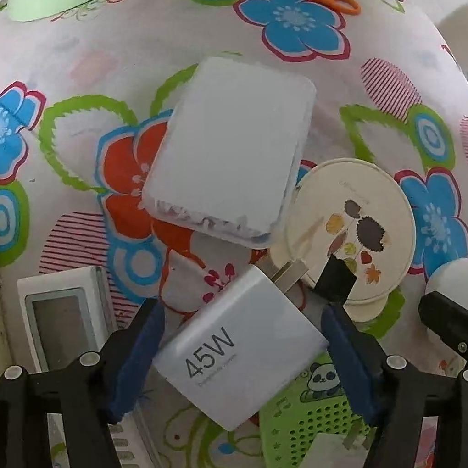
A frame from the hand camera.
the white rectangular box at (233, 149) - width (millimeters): 56
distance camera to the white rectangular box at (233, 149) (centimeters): 10.9
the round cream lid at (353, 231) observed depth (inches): 5.1
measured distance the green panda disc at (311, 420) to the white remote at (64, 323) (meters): 0.126
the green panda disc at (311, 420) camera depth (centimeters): 11.6
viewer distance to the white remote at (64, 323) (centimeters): 10.1
